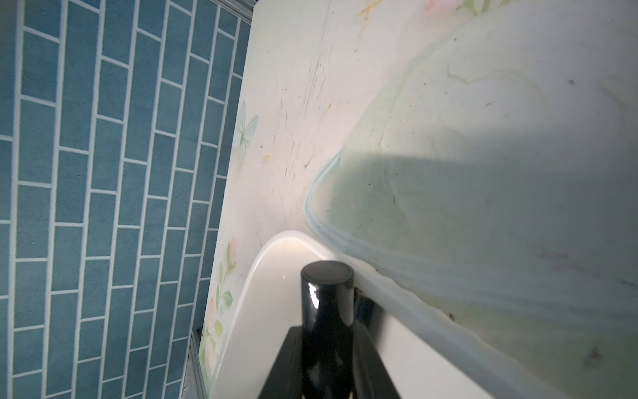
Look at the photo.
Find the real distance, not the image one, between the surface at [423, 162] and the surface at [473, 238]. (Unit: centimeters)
4.9 centimeters
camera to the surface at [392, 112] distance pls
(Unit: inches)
6.2 inches
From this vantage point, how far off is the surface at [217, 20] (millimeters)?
455 millimeters
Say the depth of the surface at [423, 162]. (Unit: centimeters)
13.7 centimeters
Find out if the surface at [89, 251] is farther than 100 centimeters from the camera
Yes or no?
no
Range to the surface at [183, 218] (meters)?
0.510 meters
